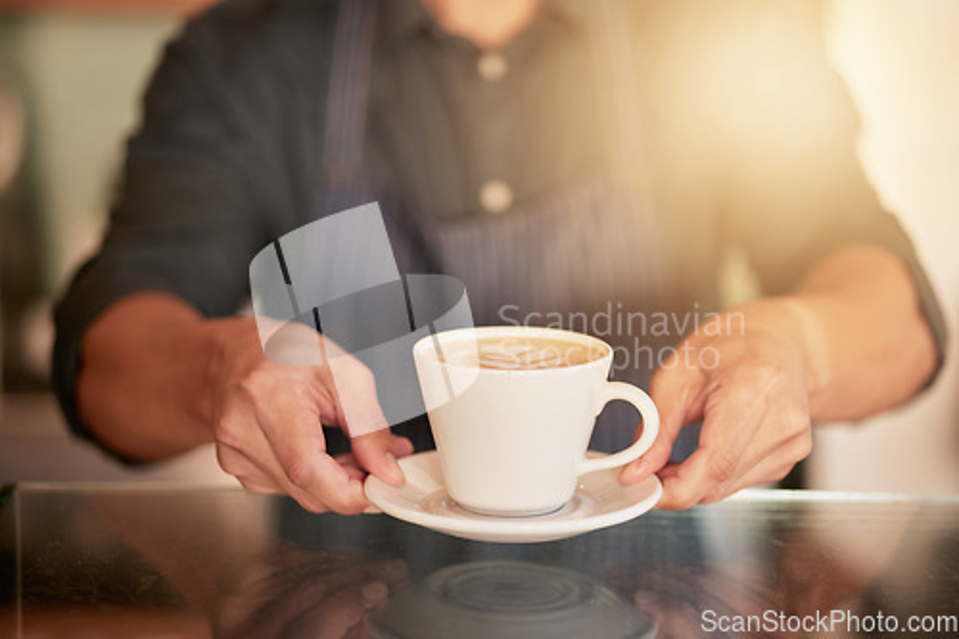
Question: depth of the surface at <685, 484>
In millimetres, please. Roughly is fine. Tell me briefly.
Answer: The depth at the surface at <685, 484> is 708 mm.

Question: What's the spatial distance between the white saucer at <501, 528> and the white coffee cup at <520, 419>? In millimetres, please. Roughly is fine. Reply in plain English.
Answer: Straight-line distance, the white saucer at <501, 528> to the white coffee cup at <520, 419>: 58 mm.

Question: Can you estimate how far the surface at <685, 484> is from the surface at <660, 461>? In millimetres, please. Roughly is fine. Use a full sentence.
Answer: The surface at <660, 461> and the surface at <685, 484> sit about 18 mm from each other.

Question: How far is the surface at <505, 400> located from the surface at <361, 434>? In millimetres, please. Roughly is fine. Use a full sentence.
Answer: distance from the surface at <505, 400> to the surface at <361, 434> is roughly 104 mm

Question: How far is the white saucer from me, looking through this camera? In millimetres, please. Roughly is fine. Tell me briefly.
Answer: The depth of the white saucer is 644 mm.

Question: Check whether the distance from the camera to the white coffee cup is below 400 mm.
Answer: nope

